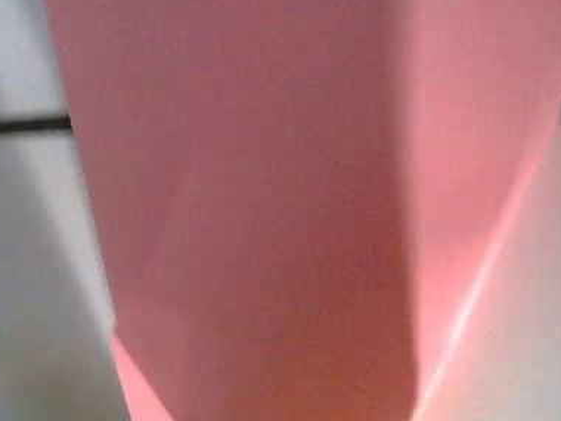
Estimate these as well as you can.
The z-distance from the camera to the paper seen at (331, 179) is 3 inches.
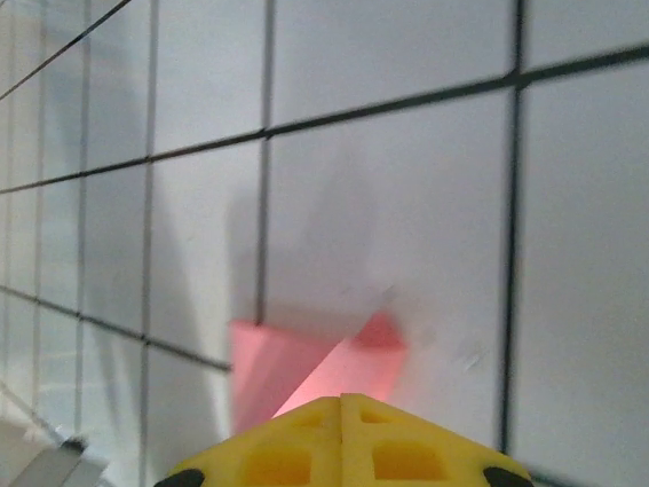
The z-distance from the camera to the paper plane seen at (308, 358) is 6 inches.
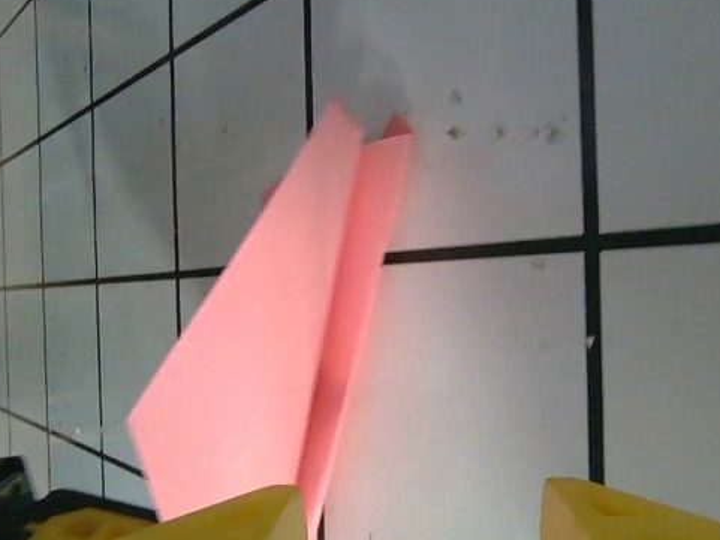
The z-distance from the camera to point (2, 325) is 20 inches.
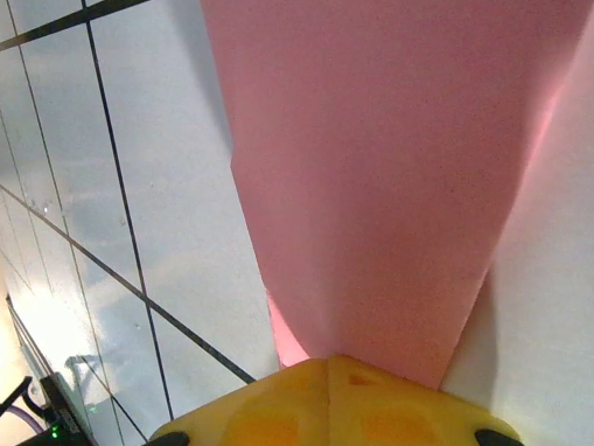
The z-distance from the camera to point (432, 306) is 3 inches.
